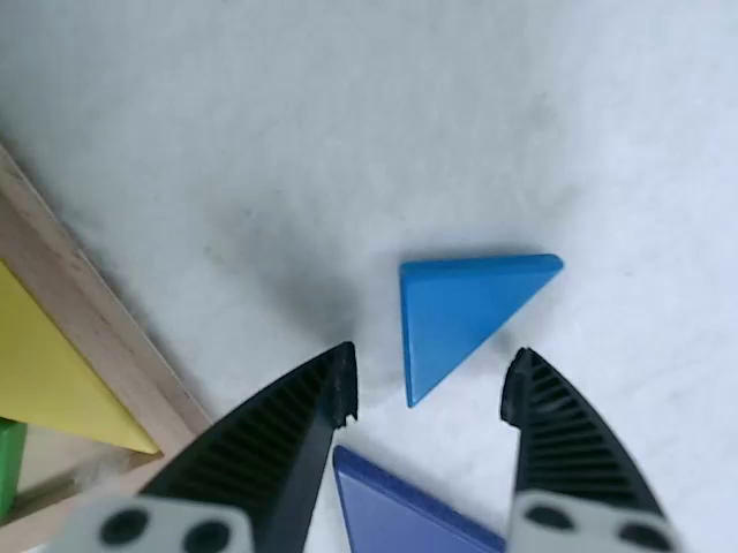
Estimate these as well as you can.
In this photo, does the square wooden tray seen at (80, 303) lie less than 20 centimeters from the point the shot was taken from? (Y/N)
Y.
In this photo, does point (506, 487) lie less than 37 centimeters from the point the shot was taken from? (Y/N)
Y.
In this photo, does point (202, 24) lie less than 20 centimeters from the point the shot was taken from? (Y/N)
Y.
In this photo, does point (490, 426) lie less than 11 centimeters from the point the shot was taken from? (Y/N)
N.
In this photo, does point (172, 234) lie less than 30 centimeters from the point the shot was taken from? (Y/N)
Y.
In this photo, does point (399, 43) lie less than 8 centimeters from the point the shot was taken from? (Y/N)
N.
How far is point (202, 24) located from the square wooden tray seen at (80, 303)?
Around 7.0 centimeters, point to point.
